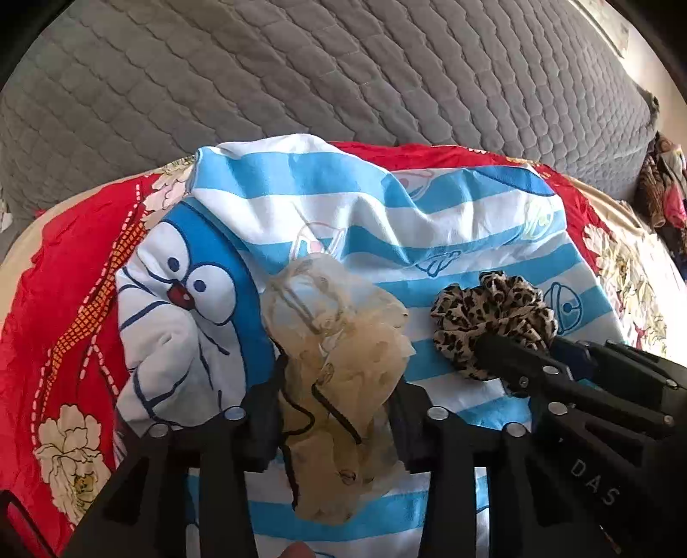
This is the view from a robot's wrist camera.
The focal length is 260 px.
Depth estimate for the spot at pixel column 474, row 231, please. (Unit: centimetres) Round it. Looks like 14 cm.
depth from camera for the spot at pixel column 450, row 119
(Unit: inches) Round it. I'd say 13 in.
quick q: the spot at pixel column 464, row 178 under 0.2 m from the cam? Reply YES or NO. YES.
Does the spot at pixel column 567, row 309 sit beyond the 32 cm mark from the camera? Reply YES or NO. NO.
